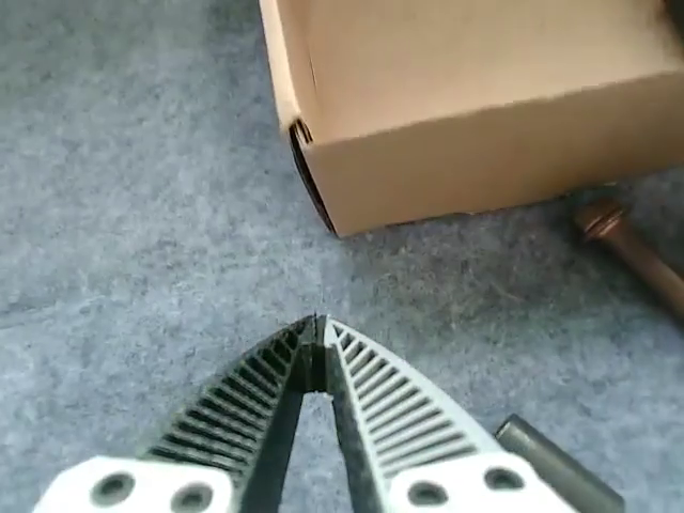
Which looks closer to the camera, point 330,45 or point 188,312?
point 188,312

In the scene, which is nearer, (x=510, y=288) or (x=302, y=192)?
(x=510, y=288)

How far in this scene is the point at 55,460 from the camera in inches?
6.25

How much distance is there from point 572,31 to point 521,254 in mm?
99

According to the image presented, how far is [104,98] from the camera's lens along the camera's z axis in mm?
225

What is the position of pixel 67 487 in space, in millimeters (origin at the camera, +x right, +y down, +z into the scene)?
(-38, 34, 69)

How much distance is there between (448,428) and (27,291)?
0.173 meters

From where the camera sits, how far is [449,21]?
20.3cm

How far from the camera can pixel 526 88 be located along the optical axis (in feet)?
0.610

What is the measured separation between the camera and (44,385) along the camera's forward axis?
0.559ft

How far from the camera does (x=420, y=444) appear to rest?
8.4cm

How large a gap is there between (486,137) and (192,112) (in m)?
0.136

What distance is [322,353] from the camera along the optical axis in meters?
0.118

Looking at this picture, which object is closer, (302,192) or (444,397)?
(444,397)

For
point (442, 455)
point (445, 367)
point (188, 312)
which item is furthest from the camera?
point (188, 312)

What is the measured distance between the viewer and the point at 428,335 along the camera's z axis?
156 millimetres

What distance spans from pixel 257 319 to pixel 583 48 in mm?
162

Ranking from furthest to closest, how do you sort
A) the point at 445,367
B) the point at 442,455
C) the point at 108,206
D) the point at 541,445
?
the point at 108,206
the point at 445,367
the point at 541,445
the point at 442,455

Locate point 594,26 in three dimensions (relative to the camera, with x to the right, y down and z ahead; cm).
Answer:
(10.3, -8.9, 19.2)

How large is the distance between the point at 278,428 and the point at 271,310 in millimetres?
74

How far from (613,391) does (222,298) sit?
0.128 meters

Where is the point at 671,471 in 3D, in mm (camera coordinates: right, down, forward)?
(92, 61, 131)

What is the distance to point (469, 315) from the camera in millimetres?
156
